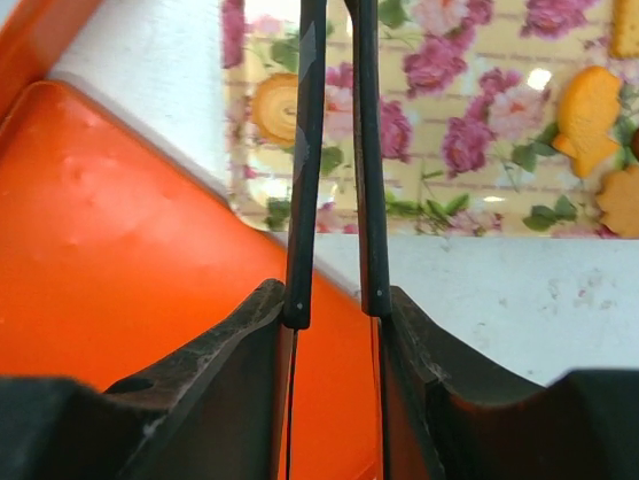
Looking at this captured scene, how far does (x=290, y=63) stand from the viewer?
0.275 meters

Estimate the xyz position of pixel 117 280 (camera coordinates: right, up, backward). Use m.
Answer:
(-0.127, -0.026, -0.321)

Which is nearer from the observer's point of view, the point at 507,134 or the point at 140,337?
the point at 507,134

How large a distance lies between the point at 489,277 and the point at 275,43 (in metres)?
0.195

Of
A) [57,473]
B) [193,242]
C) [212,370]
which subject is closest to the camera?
[57,473]

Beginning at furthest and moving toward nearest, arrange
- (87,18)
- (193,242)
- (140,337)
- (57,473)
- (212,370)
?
(140,337), (193,242), (87,18), (212,370), (57,473)

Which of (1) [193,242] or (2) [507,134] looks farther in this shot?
(1) [193,242]

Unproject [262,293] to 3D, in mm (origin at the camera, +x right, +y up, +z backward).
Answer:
(-14, -13, -127)

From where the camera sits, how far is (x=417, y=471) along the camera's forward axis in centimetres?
7.1

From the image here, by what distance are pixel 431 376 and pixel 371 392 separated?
0.288 meters

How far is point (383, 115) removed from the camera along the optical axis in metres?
0.283

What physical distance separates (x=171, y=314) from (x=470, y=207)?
7.97 inches

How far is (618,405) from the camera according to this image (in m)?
0.032

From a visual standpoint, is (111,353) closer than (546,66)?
No

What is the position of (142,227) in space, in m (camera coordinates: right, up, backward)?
(-0.108, 0.007, -0.309)

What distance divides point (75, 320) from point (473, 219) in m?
0.262

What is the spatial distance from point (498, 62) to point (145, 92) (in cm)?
20.0

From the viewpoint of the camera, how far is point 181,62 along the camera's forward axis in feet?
0.914

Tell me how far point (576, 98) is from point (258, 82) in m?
0.175

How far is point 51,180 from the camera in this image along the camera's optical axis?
0.984 feet

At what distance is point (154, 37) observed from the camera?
0.274 m

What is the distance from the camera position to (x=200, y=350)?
3.55 inches

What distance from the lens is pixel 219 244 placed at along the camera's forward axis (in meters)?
0.313
